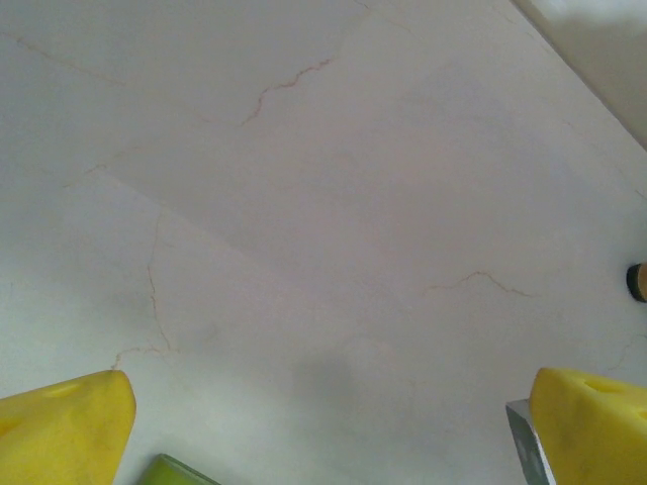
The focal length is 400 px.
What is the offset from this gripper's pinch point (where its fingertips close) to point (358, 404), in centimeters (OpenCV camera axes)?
(2.2, 7.5, 17.3)

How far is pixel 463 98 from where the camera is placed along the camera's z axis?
360mm

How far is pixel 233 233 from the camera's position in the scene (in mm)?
247

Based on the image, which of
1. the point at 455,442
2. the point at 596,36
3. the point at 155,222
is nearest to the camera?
the point at 155,222

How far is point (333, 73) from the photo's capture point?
0.299 m

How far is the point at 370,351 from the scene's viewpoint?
0.277 m

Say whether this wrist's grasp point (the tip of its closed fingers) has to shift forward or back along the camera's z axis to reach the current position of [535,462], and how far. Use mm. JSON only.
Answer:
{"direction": "forward", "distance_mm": 74}

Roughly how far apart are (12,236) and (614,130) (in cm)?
58.8

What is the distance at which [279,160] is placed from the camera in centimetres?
26.9

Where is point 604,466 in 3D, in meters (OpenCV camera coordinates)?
(0.050, 0.040, 0.070)

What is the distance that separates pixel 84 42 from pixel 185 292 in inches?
6.07

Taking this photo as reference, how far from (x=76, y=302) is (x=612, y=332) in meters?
0.476

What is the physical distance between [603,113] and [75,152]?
0.539m

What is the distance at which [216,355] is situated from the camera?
23.2 centimetres

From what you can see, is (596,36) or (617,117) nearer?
(596,36)

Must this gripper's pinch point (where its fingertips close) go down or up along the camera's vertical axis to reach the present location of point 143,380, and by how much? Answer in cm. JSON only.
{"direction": "down", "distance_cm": 4.0}

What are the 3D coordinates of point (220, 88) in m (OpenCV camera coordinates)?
(-0.067, -0.100, 0.258)

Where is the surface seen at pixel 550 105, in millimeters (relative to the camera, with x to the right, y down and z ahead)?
(241, -145, 419)

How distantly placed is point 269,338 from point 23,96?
19.0cm

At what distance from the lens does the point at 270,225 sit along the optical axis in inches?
10.19

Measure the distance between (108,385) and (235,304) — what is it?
0.156 m

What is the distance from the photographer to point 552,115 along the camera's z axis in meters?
0.418

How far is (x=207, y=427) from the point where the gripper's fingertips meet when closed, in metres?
0.162

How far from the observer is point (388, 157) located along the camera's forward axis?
12.23 inches

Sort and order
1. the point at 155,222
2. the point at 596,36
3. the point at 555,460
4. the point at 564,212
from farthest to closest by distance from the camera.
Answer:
the point at 596,36
the point at 564,212
the point at 155,222
the point at 555,460

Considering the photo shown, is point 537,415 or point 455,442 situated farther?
point 455,442

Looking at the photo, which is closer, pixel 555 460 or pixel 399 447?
pixel 555 460
